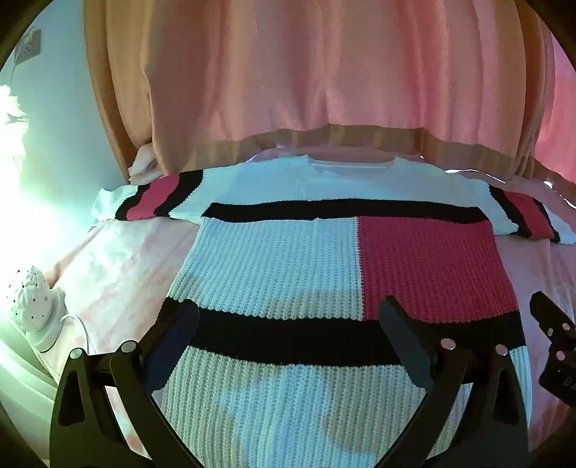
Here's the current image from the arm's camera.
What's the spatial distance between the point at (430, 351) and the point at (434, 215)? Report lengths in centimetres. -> ~29.2 cm
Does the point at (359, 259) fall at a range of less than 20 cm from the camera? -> no
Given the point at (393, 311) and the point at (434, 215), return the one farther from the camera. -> the point at (434, 215)
